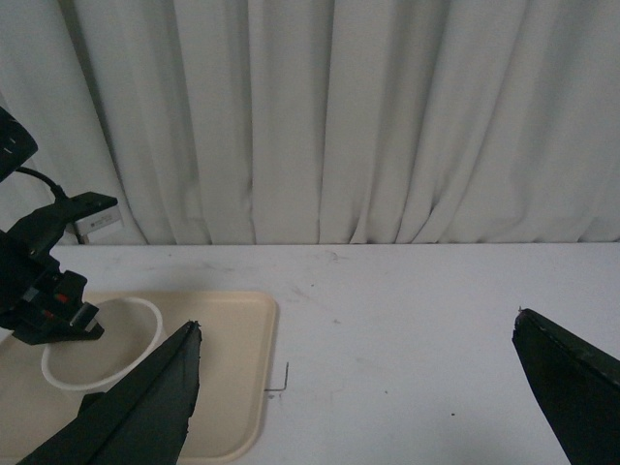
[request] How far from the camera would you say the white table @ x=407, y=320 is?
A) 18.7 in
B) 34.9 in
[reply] A
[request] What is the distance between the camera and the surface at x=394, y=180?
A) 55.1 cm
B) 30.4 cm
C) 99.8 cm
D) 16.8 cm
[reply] A
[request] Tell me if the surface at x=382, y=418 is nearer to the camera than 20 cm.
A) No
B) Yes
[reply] A
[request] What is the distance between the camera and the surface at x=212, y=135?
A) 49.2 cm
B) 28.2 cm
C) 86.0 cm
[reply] A
